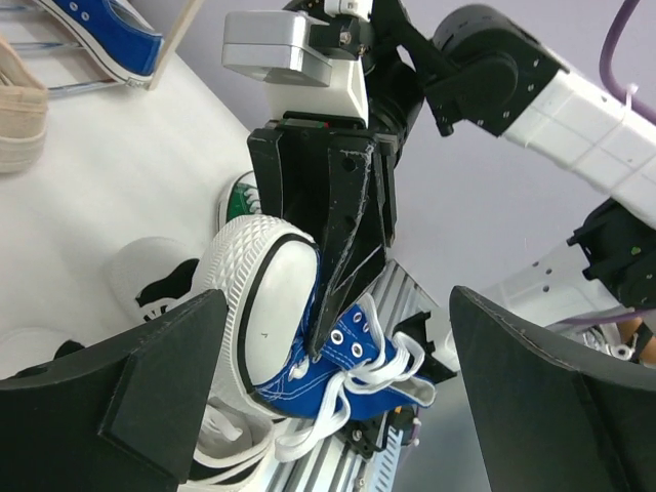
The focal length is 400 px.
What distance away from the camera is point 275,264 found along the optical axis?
0.163 metres

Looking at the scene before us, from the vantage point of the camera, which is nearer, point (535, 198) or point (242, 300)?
point (242, 300)

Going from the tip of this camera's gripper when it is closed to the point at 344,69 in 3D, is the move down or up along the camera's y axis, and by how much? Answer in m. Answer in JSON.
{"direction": "up", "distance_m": 0.104}

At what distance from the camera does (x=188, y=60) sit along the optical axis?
0.752 meters

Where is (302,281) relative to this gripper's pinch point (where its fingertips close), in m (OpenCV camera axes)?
(-0.015, -0.004, 0.030)

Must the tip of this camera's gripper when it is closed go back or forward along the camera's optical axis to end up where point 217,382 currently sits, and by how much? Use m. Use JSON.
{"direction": "forward", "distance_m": 0.023}

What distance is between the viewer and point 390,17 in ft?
0.793

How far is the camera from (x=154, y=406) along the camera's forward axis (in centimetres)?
9.2

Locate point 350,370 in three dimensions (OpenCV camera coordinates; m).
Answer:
(0.011, 0.079, 0.256)

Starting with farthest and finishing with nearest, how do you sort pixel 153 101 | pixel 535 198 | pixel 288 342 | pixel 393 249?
pixel 393 249 → pixel 535 198 → pixel 153 101 → pixel 288 342

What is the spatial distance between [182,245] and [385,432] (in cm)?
37.6

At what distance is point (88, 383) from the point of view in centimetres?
6.9

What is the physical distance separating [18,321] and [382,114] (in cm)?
34.7

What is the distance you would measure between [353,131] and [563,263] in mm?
294

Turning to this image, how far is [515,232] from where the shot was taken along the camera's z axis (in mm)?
720

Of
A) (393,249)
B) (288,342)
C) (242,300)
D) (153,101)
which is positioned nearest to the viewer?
(242,300)

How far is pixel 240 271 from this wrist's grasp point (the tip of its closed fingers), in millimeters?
39

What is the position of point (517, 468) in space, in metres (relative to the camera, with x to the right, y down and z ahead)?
(0.043, 0.052, 0.092)

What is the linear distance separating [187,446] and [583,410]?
0.099m

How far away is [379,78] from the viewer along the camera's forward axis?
272mm

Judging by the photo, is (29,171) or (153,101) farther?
(153,101)

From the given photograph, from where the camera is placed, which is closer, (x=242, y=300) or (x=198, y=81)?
(x=242, y=300)

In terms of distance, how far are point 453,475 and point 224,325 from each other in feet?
2.023

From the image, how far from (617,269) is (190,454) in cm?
37.7

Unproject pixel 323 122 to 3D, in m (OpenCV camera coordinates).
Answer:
(-0.005, -0.067, 0.216)

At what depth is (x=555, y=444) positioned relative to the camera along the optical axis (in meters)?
0.076

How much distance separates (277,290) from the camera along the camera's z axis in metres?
0.166
